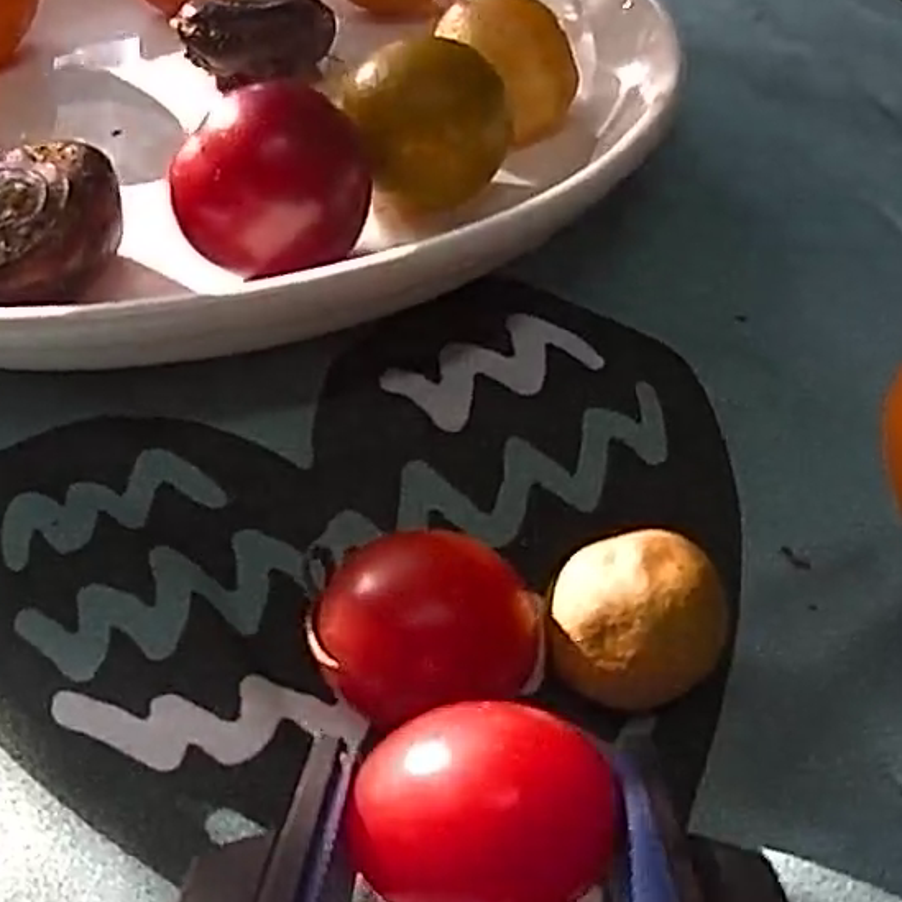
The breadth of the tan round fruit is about 0.028 meters.
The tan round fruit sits 0.145 meters from the camera.
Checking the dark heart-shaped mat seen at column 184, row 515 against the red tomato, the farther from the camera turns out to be the dark heart-shaped mat.
